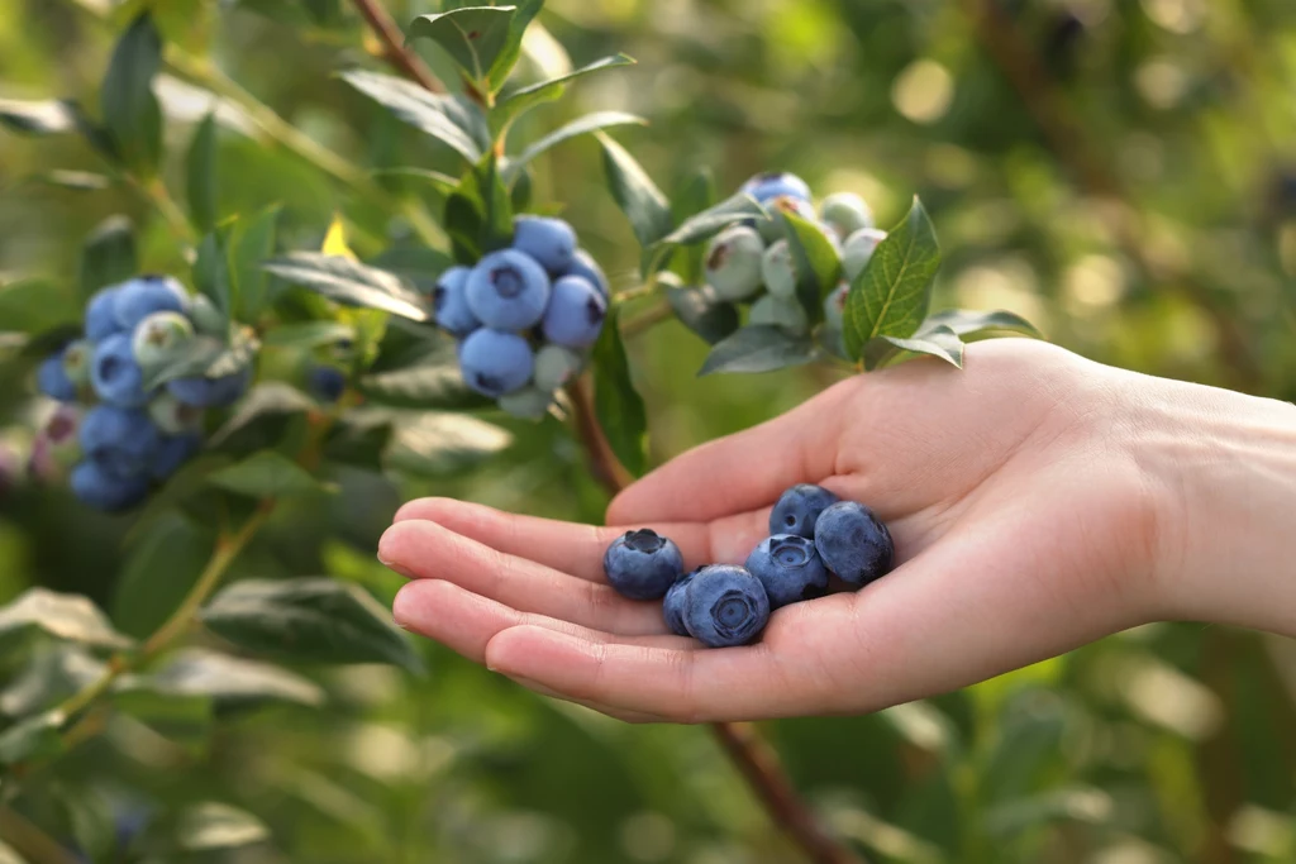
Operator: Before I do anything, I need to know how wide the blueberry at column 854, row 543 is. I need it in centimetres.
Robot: Approximately 1.8cm.
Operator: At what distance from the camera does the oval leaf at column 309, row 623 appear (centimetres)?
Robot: It's roughly 39.6cm from the lens.
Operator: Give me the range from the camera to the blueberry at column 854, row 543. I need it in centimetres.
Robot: Roughly 37.2cm from the viewpoint.
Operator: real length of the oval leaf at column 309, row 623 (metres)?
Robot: Looks like 0.046m.
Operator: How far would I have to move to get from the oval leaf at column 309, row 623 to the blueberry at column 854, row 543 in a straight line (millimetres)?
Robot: About 120mm.
